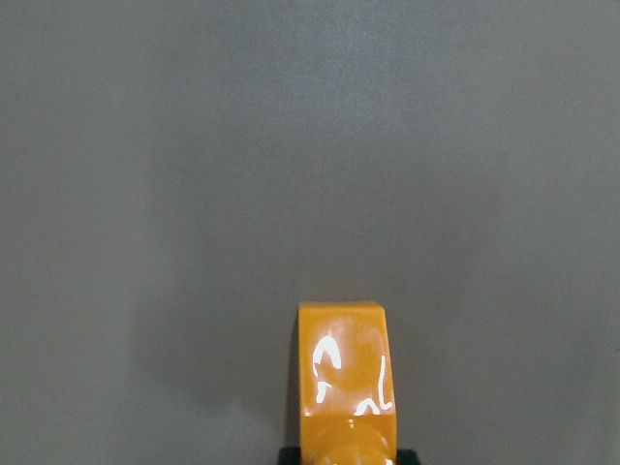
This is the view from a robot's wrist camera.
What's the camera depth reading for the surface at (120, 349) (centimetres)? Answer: Around 17.7 cm.
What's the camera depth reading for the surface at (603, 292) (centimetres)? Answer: Around 18.5 cm.
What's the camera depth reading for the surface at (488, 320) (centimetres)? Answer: Around 18.3 cm.
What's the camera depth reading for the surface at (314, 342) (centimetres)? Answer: Around 15.6 cm.
